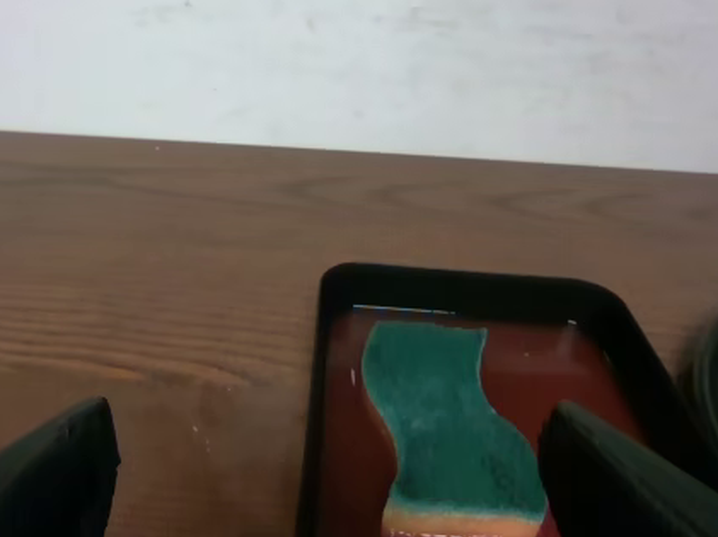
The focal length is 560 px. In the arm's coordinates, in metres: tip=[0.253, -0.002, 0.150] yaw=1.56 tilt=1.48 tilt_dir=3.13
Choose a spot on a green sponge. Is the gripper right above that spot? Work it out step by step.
Green sponge: at (468, 493)
Where the gripper would land: below the picture
Error right in the picture ≈ 0.068 m
Error up in the picture ≈ 0.080 m
Picture right, in the arm's axes = (cos(yaw), sin(yaw)) = (cos(1.56), sin(1.56)) = (0.011, 1.000)
Picture up, in the arm's axes = (-sin(yaw), cos(yaw)) = (-1.000, 0.011)
Move = error right × picture right + error up × picture up = 0.068 × (0.011, 1.000) + 0.080 × (-1.000, 0.011) = (-0.079, 0.069) m
Goal = tip + move = (0.253, -0.002) + (-0.079, 0.069) = (0.174, 0.067) m
Length of the move = √((-0.079)² + 0.069²) = 0.105 m
Lined up (within 0.02 m)? 0.105 ≥ 0.02, so no
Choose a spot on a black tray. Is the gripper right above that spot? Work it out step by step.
Black tray: at (514, 299)
Where the gripper would land: below the picture
Error right in the picture ≈ 0.129 m
Error up in the picture ≈ 0.223 m
Picture right, in the arm's axes = (cos(yaw), sin(yaw)) = (cos(1.56), sin(1.56)) = (0.011, 1.000)
Picture up, in the arm's axes = (-sin(yaw), cos(yaw)) = (-1.000, 0.011)
Move = error right × picture right + error up × picture up = 0.129 × (0.011, 1.000) + 0.223 × (-1.000, 0.011) = (-0.222, 0.131) m
Goal = tip + move = (0.253, -0.002) + (-0.222, 0.131) = (0.031, 0.129) m
Length of the move = √((-0.222)² + 0.131²) = 0.258 m
Lined up (within 0.02 m)? 0.258 ≥ 0.02, so no
